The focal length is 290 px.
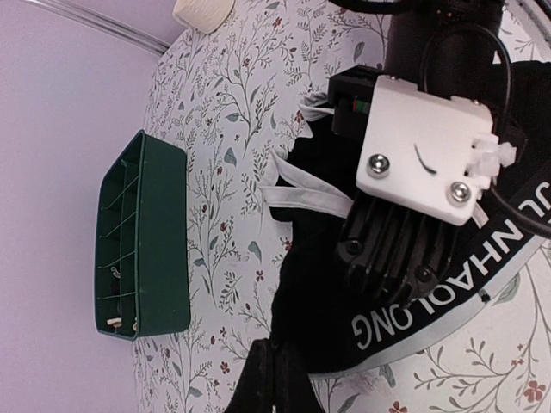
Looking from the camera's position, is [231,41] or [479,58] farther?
[231,41]

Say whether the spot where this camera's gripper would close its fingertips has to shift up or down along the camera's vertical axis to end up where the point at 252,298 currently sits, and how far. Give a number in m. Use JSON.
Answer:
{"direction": "down", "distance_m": 0.050}

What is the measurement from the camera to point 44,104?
19.00 inches

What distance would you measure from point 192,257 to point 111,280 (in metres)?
0.219

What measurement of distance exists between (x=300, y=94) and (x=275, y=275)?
0.195 m

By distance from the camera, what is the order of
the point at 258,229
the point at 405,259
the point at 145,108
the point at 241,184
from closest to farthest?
the point at 405,259 < the point at 258,229 < the point at 241,184 < the point at 145,108

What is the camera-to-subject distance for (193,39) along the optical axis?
0.572 meters

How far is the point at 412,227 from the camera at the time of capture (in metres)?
0.079

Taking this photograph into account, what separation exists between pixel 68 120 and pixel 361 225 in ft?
2.222

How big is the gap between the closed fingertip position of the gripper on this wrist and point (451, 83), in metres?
0.128

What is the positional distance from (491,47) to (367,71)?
0.262ft

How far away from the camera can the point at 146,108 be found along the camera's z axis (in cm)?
67.3

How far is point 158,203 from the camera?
15.20 inches

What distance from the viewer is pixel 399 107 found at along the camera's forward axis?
9.0cm

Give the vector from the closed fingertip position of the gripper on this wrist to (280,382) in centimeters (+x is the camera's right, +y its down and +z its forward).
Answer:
(0.2, -0.4, -2.5)

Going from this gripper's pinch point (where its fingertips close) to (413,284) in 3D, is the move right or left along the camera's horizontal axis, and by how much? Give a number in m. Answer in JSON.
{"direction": "right", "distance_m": 0.038}

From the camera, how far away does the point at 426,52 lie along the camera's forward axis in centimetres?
10.1

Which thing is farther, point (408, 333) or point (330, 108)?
point (330, 108)

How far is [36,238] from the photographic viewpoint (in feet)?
1.409

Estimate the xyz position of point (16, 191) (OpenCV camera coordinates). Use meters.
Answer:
(-0.493, -0.021, 0.416)

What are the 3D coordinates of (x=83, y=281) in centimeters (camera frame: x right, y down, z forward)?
(-37.2, 15.5, 47.9)

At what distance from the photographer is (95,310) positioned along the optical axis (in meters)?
0.448

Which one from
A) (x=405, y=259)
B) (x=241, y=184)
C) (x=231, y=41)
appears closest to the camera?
(x=405, y=259)

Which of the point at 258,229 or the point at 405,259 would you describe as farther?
the point at 258,229

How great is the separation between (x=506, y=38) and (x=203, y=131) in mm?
407

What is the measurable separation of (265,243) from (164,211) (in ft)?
0.561

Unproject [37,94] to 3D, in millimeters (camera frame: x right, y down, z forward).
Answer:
(-518, -238, 471)
